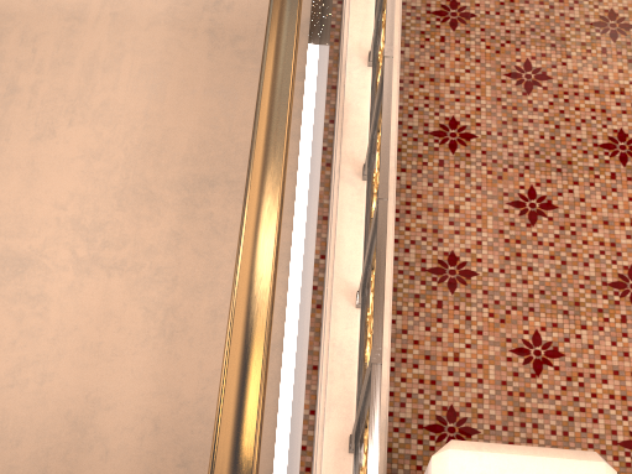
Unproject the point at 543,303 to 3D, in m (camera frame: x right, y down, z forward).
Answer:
(0.71, 0.21, 3.44)

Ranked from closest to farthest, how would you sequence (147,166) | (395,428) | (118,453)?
(395,428), (118,453), (147,166)

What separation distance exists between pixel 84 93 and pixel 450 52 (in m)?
4.20

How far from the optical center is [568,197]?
3.67 metres

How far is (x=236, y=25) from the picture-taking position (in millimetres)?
8021

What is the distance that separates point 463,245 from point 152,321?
138 inches

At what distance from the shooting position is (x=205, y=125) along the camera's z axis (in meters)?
7.52

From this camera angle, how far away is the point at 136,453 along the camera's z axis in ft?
20.3

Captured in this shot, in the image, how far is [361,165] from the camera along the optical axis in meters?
3.37

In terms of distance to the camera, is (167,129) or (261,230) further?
(167,129)

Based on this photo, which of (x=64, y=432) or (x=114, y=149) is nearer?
(x=64, y=432)

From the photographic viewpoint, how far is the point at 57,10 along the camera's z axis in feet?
26.3

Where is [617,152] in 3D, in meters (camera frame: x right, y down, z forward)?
(1.01, -0.27, 3.78)

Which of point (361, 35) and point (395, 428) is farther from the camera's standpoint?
point (361, 35)

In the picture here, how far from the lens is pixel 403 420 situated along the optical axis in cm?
320

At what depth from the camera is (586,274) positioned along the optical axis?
3511mm

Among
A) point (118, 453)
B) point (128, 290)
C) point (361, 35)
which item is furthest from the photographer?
point (128, 290)

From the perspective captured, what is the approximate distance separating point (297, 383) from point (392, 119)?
5.78 feet

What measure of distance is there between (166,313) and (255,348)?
417 centimetres

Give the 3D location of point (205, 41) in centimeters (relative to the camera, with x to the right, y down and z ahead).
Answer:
(-79, -137, 792)

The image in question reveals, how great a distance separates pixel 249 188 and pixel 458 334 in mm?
818

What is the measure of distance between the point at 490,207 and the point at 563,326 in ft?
1.56

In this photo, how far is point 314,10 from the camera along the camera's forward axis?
8.14m
